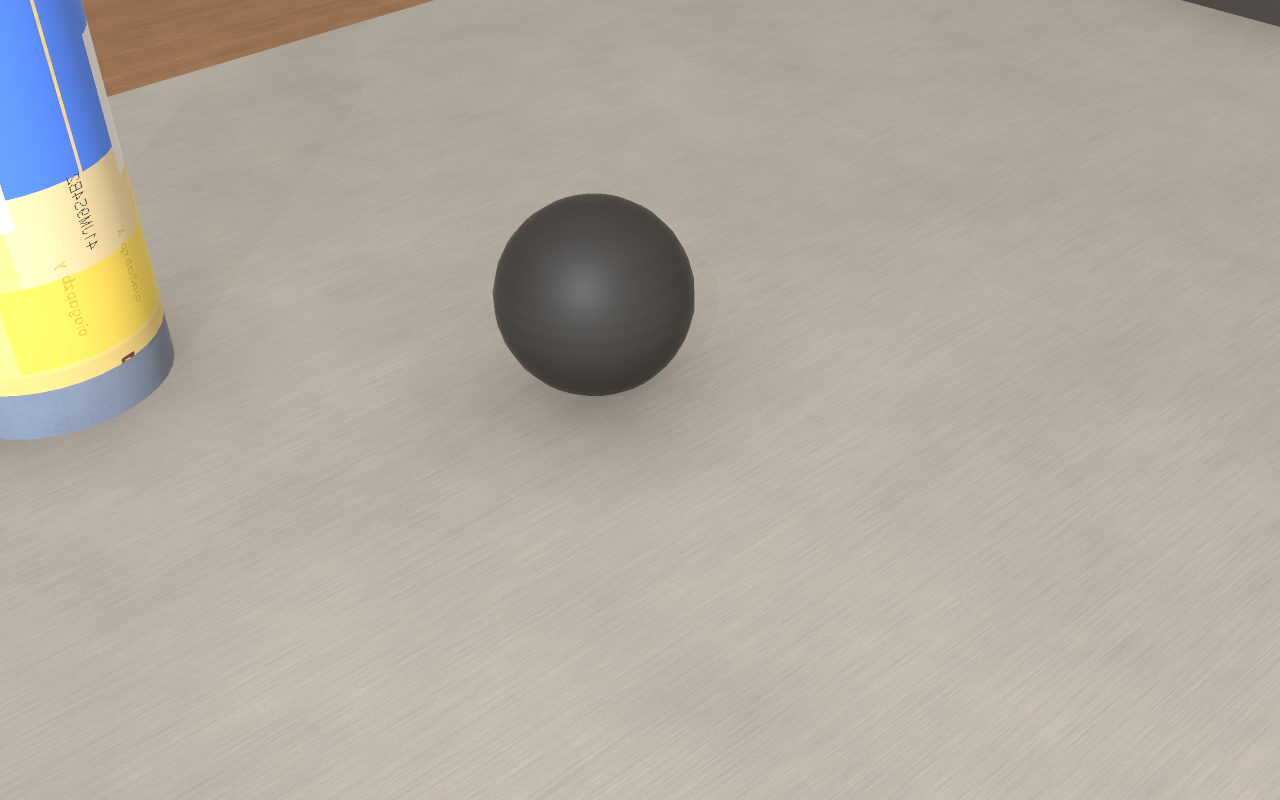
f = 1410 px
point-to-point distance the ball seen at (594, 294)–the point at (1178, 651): 6.5 inches.
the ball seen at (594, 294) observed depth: 14.5 inches.
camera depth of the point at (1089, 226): 18.8 inches.
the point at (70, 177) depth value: 14.5 inches.
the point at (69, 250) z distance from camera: 14.7 inches.
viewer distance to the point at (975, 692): 12.1 inches.
